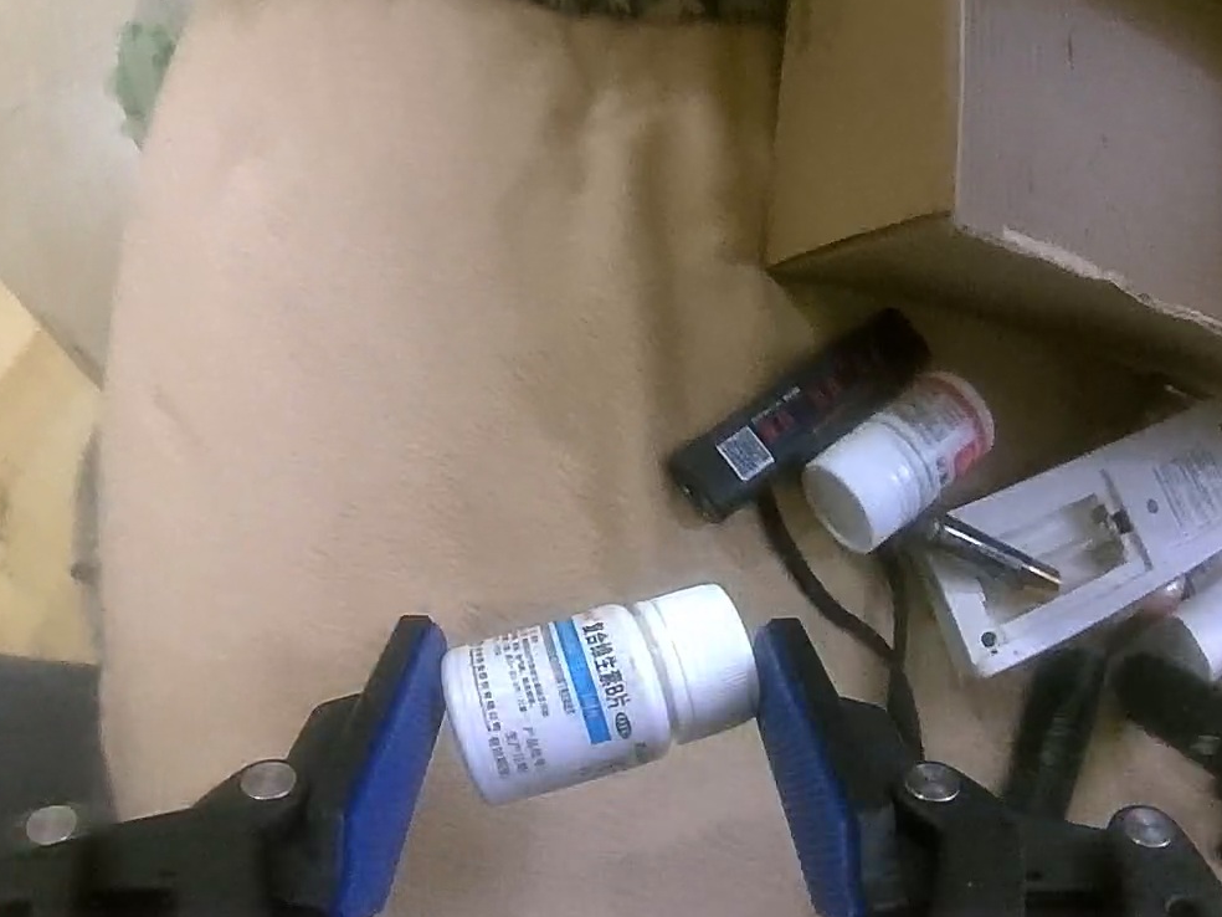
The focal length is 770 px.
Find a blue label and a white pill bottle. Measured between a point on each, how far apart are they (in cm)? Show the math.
Blue label: at (561, 633), depth ~ 11.4 cm
White pill bottle: at (590, 695), depth ~ 10.6 cm
Gap across the image ~ 0.9 cm
Depth gap = 11.4 - 10.6 = 0.8 cm
Straight-line distance = sqrt(gap across the image**2 + depth gap**2) = sqrt(0.9**2 + 0.8**2) = 1.2 cm
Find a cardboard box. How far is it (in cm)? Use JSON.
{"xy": [1114, 66], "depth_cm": 21.8}
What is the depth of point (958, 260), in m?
0.138
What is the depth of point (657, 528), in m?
0.183
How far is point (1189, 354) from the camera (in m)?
0.167
